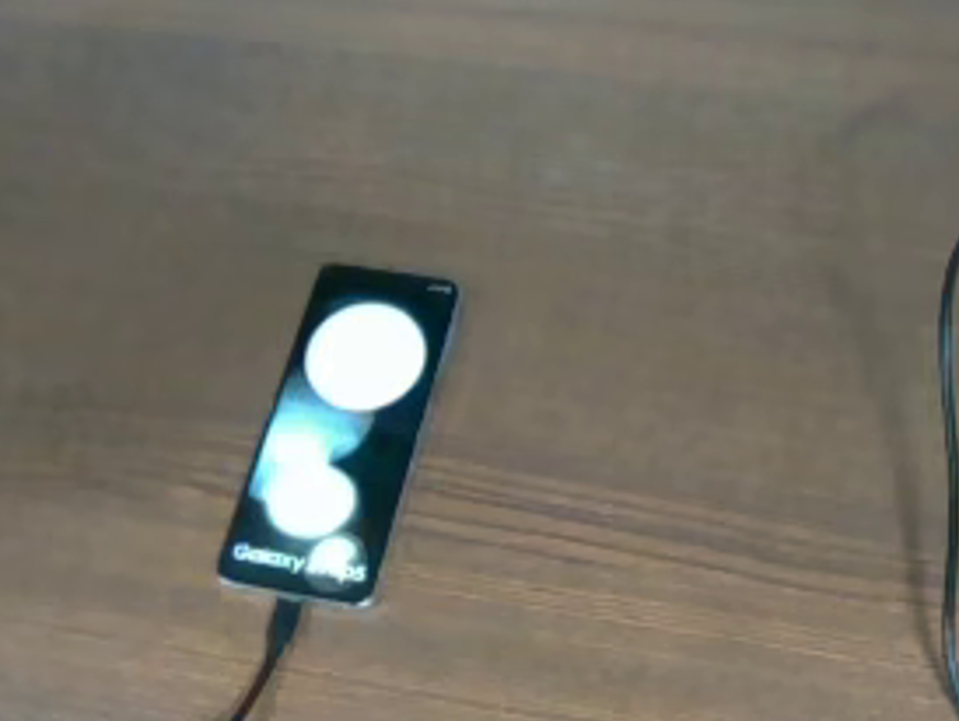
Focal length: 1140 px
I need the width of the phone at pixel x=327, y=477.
6.8 cm
